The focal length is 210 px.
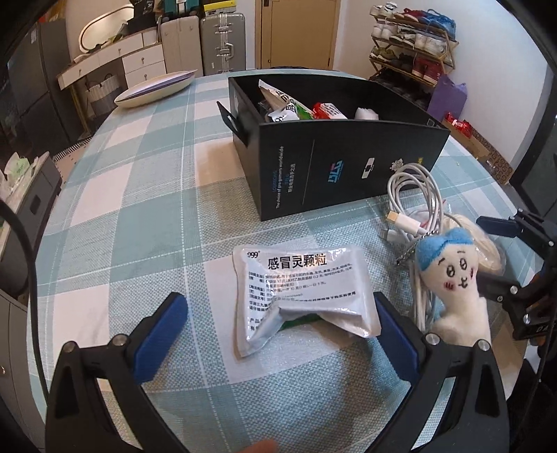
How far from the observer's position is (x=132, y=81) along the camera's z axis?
1.089 m

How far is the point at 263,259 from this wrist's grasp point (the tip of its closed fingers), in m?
0.019

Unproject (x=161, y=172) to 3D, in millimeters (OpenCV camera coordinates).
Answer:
(-115, -58, 183)

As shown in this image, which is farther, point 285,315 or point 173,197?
point 173,197

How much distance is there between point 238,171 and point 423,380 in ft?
0.629

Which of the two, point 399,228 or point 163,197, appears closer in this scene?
point 399,228

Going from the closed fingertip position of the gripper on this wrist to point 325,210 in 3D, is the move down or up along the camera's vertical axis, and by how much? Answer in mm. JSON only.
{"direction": "up", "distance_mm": 51}

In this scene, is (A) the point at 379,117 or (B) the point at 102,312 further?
(A) the point at 379,117

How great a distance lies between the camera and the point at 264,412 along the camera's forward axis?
0.264ft

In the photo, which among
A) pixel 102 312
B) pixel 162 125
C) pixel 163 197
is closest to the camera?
pixel 102 312

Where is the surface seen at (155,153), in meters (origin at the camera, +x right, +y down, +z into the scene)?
(-0.139, -0.089, 0.204)

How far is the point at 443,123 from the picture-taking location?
0.840m

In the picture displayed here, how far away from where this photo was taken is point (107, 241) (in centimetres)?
13.5

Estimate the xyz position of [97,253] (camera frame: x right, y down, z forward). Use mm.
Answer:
(-146, 17, 127)

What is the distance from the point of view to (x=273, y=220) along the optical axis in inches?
6.02

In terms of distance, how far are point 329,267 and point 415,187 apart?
0.483 ft

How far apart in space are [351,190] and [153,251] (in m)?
0.153

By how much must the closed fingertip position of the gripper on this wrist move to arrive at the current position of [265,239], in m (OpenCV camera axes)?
(-0.008, -0.029, 0.013)

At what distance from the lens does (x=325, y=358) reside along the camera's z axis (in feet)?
0.325

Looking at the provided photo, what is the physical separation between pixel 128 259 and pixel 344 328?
0.485 feet

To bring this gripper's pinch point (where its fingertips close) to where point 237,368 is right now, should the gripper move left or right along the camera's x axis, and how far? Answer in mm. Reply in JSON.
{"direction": "left", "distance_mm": 21}

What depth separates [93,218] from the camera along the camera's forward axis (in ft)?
0.484

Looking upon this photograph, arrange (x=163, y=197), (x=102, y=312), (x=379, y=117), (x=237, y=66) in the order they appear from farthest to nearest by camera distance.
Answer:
(x=237, y=66)
(x=379, y=117)
(x=163, y=197)
(x=102, y=312)

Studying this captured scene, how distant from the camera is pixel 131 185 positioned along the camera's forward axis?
0.567 feet

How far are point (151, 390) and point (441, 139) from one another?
0.282 metres

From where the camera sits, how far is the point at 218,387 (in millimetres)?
87
